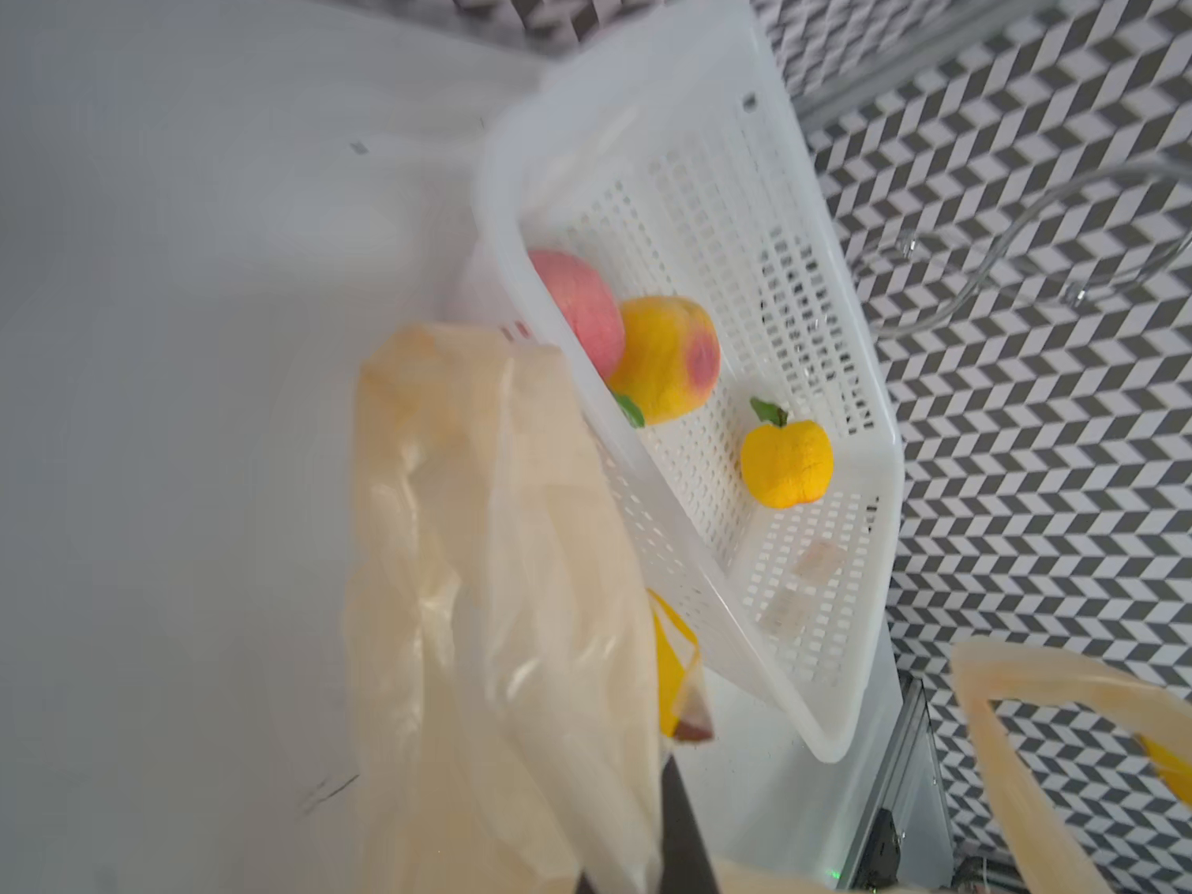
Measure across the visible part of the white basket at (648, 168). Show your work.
True span ≈ 34.1 cm
Edge pixels: (568, 62), (811, 750)
Apparent span = sqrt((811 - 568)^2 + (750 - 62)^2) = 730 px
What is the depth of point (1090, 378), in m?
0.523
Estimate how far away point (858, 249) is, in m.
0.611
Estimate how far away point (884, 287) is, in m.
0.609
